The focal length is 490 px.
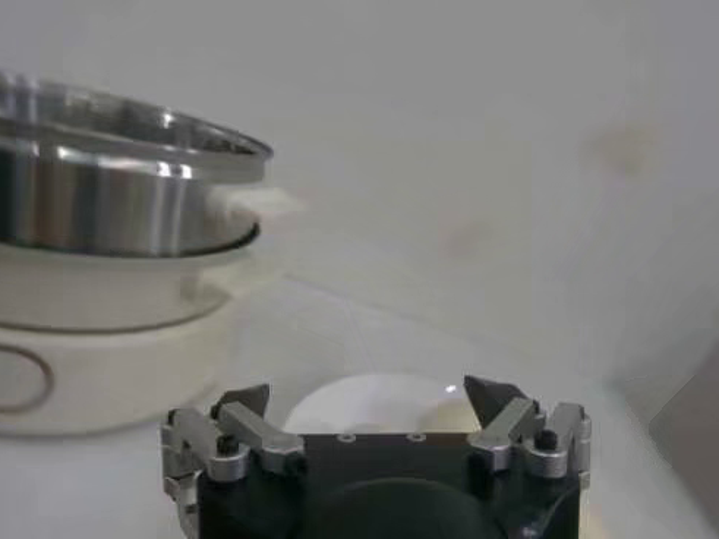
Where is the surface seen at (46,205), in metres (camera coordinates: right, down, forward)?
(-0.179, -0.036, 0.271)

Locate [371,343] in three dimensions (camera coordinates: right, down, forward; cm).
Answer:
(1.5, 9.5, 62.6)

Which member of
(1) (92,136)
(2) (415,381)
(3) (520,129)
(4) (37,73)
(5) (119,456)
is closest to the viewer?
(1) (92,136)

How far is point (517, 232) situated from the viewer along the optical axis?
0.699 metres

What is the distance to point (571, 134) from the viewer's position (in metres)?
0.659

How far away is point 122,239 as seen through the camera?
29.9 cm

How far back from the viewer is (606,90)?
25.21 inches

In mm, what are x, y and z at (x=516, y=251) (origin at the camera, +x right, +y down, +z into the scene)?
(225, -26, 705)

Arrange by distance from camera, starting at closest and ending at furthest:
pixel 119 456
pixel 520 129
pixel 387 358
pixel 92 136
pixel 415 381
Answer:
pixel 92 136, pixel 119 456, pixel 415 381, pixel 387 358, pixel 520 129

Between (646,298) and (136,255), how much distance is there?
26.40 inches

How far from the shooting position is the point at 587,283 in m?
0.699

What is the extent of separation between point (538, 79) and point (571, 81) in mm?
43

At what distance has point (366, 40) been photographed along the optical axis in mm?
670

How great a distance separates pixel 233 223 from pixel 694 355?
26.90 inches

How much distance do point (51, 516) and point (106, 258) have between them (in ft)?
0.530

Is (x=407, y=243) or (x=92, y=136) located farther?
(x=407, y=243)

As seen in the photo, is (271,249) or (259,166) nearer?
(259,166)

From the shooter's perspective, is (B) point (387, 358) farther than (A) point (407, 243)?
No

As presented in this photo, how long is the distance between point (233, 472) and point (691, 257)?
72.5 centimetres

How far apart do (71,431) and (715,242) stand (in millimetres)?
773

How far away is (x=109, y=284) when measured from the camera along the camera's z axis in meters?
0.308

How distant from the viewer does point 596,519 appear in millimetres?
425

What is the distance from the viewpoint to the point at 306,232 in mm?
748
